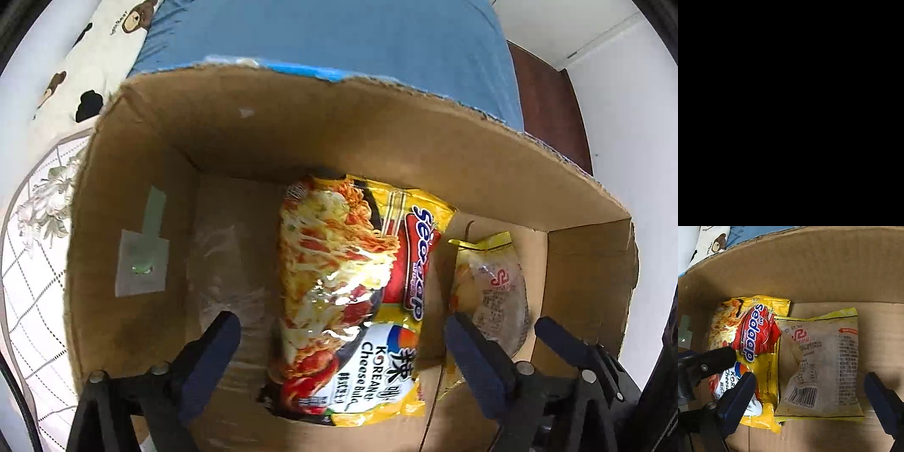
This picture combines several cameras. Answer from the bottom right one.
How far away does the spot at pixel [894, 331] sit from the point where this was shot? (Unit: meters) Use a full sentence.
The spot at pixel [894, 331] is at a depth of 0.137 m.
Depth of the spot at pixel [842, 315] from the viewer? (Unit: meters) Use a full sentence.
The spot at pixel [842, 315] appears at a camera distance of 0.152 m.
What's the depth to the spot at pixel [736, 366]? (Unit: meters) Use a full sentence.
The z-distance from the camera to the spot at pixel [736, 366] is 0.161 m.
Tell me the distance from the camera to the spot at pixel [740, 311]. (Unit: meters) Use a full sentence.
In this image, the depth of the spot at pixel [740, 311] is roughly 0.180 m.
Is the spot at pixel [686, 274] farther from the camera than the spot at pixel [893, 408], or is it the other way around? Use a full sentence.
From the camera's viewpoint, the farther of the spot at pixel [686, 274] and the spot at pixel [893, 408] is the spot at pixel [686, 274].
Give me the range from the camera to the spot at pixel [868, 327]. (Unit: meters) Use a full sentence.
Relative to the camera, the spot at pixel [868, 327] sits at a depth of 0.148 m.
